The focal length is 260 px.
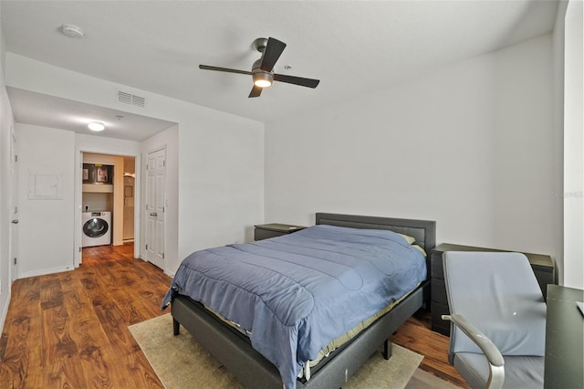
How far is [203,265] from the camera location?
7.32ft

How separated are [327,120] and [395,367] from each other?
131 inches

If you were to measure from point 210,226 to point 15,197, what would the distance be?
269 centimetres

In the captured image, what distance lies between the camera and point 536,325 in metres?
1.41

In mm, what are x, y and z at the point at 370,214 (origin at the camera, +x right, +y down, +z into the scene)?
(1090, 271, 3658)

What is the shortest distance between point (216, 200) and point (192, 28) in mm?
2734

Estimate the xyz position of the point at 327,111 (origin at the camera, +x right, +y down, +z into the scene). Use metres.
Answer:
(0.56, -1.31, 4.21)

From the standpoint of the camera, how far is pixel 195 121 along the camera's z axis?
420 centimetres

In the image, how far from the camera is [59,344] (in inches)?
90.9

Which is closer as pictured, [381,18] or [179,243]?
[381,18]

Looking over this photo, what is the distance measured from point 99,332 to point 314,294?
227 centimetres

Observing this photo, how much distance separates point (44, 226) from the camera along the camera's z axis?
167 inches

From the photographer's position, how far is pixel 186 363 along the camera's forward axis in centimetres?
206

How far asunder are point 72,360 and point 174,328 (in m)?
0.75

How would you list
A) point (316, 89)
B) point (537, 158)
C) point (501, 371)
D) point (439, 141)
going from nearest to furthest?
point (501, 371) < point (537, 158) < point (439, 141) < point (316, 89)

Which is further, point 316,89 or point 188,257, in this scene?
point 316,89

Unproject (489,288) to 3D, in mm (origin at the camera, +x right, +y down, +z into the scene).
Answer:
(1140, 540, 1527)

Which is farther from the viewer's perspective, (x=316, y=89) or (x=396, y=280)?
(x=316, y=89)

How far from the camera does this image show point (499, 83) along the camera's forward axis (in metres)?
2.66

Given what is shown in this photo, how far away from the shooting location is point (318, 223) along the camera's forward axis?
4.21 m

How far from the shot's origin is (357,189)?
150 inches

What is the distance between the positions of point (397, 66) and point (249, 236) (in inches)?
143

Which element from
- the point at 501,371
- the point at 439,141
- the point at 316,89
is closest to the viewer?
the point at 501,371
